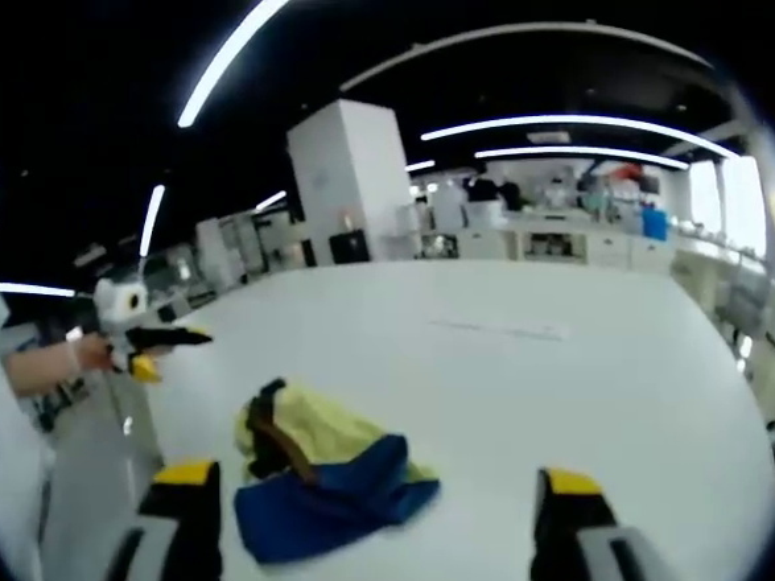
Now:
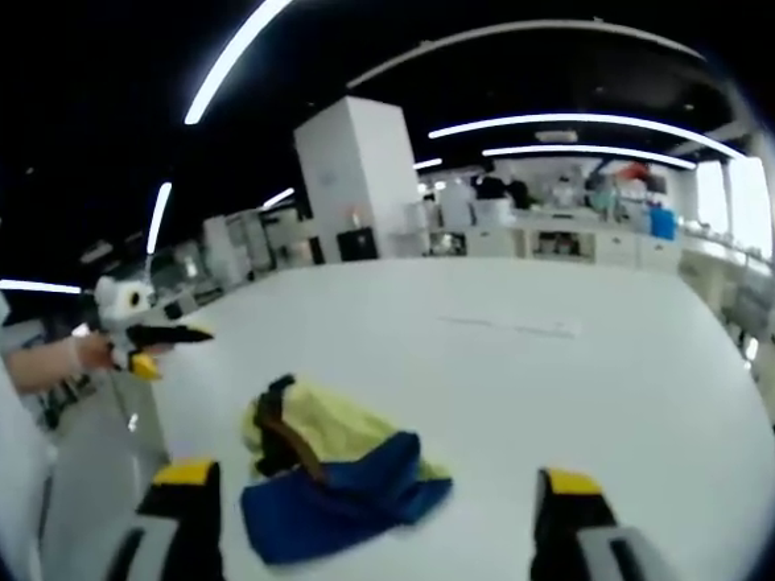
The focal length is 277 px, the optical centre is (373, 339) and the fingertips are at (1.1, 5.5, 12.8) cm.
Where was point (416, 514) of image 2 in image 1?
[404, 515]
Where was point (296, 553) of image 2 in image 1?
[289, 553]
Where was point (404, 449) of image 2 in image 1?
[392, 451]
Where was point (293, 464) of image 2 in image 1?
[284, 466]
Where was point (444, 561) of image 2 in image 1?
[433, 561]
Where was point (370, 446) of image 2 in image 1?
[359, 449]
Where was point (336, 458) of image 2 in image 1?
[326, 461]
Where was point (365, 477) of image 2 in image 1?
[354, 479]
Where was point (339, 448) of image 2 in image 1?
[329, 450]
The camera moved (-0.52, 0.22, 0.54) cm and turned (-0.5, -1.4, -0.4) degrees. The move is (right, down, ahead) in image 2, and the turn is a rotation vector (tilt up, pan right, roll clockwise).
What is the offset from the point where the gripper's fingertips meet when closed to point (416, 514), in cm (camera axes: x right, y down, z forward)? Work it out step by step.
In image 1: (404, 515)
Lens distortion: too large to triangulate
Estimated depth ≈ 20.3 cm
Right of the camera ≈ 3.7 cm
Down from the camera ≈ 15.1 cm
From the fingertips = (right, down, depth) - fingertips = (3.7, 15.1, 20.3) - (1.1, 5.5, 12.8) = (2.6, 9.6, 7.5) cm
Between the fingers? no
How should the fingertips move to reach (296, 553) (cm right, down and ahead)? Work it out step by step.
In image 1: (289, 553)
Lens distortion: too large to triangulate
Estimated depth ≈ 18.2 cm
Right of the camera ≈ -6.8 cm
Down from the camera ≈ 18.8 cm
From the fingertips = (right, down, depth) - fingertips = (-6.8, 18.8, 18.2) - (1.1, 5.5, 12.8) = (-7.9, 13.3, 5.4) cm
Between the fingers? no
